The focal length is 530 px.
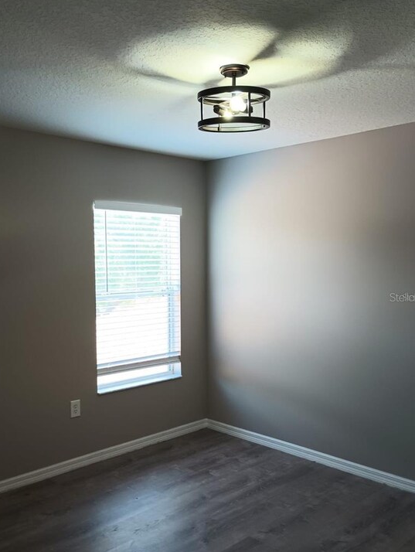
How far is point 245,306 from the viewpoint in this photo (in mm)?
4526

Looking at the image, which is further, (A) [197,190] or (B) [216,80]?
(A) [197,190]

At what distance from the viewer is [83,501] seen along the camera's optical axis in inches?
132

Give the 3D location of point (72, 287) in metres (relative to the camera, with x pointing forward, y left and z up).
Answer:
(3.84, 0.99, -0.08)

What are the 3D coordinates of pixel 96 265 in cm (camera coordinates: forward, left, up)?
(400, 84, 8)

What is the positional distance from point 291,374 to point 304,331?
1.23 ft

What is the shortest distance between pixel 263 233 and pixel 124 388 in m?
1.68

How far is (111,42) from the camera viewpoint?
2.10 meters

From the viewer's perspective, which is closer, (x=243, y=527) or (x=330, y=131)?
(x=243, y=527)

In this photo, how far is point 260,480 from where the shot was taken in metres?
3.69

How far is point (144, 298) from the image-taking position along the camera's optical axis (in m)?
4.35

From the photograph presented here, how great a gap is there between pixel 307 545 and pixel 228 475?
1002mm

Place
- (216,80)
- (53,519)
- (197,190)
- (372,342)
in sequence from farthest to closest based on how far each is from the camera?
(197,190)
(372,342)
(53,519)
(216,80)

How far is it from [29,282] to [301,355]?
2.10m

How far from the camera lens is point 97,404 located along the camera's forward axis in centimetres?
402

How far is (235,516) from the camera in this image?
3.17 metres

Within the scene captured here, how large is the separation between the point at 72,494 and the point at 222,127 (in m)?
2.52

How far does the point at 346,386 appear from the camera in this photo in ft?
12.6

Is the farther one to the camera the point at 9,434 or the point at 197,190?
the point at 197,190

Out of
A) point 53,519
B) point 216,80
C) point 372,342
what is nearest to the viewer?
point 216,80

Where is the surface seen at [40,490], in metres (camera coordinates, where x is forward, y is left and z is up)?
(3.50, 1.13, -1.45)

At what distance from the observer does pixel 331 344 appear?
3.93 m

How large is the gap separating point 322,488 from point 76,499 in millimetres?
1642
